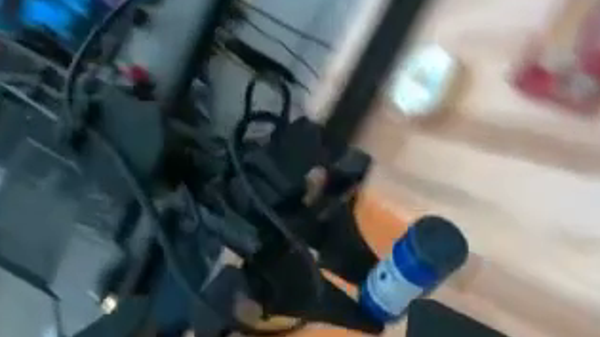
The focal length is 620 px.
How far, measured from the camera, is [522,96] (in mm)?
631

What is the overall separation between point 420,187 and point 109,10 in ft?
2.342

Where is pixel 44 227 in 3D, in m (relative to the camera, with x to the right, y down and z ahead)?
(-0.818, 0.188, 1.892)

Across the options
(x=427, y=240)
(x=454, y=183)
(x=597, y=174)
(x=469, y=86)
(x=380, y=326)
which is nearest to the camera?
(x=427, y=240)

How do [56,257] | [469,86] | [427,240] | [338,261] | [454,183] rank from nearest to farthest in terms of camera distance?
[427,240]
[338,261]
[454,183]
[469,86]
[56,257]

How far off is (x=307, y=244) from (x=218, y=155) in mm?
89

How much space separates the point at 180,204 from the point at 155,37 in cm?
107.1

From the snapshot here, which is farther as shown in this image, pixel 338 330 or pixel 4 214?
pixel 4 214

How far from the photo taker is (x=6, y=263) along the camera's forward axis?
1.908 meters

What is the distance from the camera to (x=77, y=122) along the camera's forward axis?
1.393 ft

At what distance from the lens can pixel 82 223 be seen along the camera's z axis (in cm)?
146.2

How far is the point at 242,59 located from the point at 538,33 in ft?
3.788

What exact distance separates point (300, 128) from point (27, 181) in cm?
173.5

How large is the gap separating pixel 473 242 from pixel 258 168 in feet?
0.906

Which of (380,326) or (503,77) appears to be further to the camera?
(503,77)

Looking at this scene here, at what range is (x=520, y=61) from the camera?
25.13 inches

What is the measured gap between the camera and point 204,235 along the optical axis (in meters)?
0.440

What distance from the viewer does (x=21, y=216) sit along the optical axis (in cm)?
189.7

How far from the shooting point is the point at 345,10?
118.12 inches

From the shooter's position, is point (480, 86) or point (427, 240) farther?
point (480, 86)

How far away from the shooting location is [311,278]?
39.5 cm

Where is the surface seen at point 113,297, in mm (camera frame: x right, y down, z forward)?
(-347, 240, 1103)

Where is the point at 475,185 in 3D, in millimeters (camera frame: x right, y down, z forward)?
(167, 18, 624)
